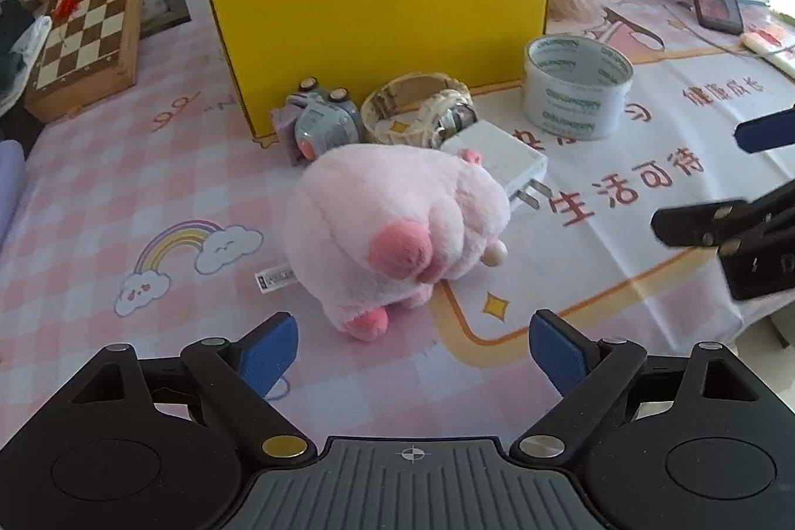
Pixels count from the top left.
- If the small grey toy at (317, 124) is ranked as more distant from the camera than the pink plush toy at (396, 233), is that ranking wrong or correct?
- correct
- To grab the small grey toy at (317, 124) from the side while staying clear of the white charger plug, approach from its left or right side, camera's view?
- left
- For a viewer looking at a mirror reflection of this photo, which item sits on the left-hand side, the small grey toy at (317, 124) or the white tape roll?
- the white tape roll
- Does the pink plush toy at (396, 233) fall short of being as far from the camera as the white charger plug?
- yes
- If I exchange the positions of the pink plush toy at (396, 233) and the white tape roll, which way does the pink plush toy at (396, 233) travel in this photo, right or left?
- right
